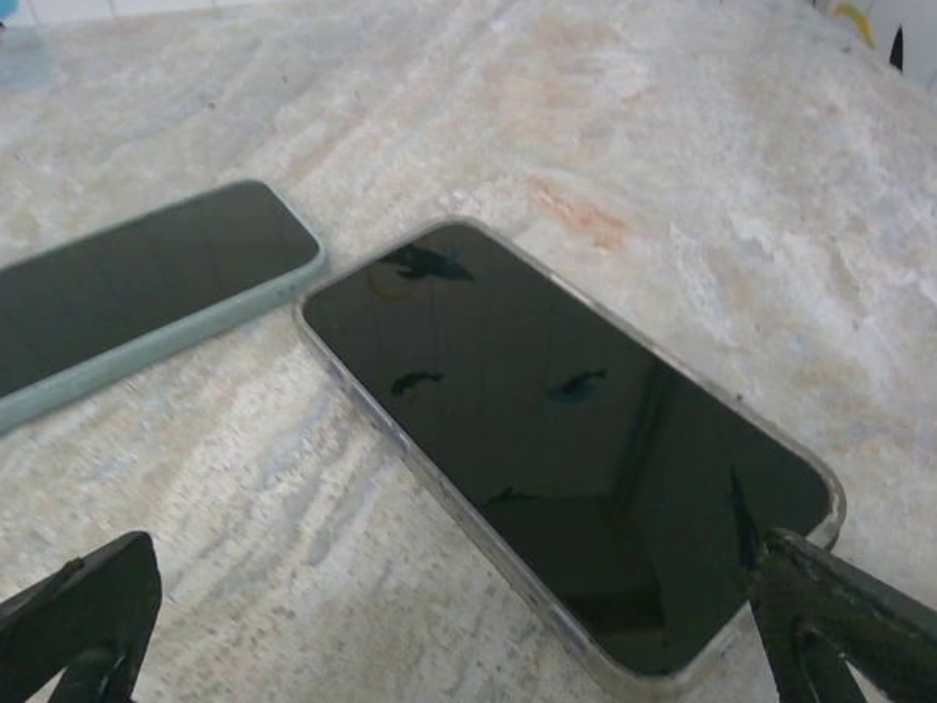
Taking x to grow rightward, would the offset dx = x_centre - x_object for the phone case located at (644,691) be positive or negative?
negative
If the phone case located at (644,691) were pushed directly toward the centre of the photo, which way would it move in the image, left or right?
left
